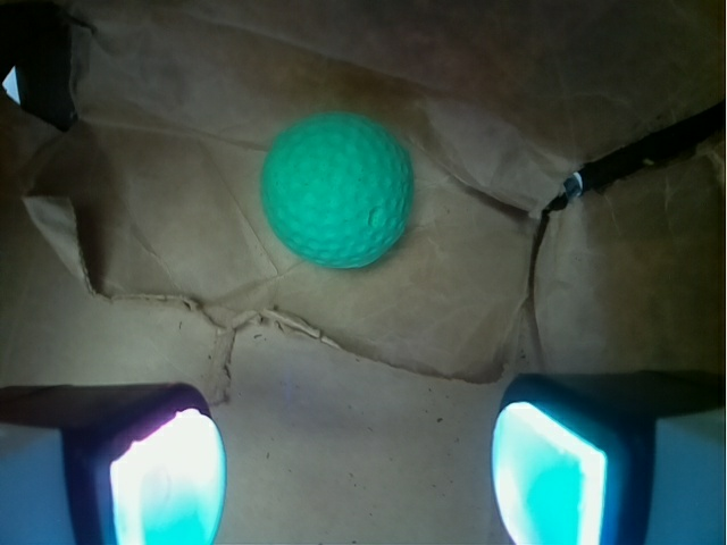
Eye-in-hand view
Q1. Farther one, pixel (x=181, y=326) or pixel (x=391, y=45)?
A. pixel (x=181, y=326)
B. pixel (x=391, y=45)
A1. A. pixel (x=181, y=326)

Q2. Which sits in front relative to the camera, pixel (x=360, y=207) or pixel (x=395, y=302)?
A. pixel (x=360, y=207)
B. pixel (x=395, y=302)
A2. A. pixel (x=360, y=207)

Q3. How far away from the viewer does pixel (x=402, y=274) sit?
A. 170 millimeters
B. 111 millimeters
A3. B. 111 millimeters

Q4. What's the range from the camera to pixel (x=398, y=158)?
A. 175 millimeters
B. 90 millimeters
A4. B. 90 millimeters

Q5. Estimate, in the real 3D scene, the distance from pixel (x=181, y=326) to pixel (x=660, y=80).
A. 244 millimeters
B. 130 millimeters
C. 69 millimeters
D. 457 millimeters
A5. B. 130 millimeters

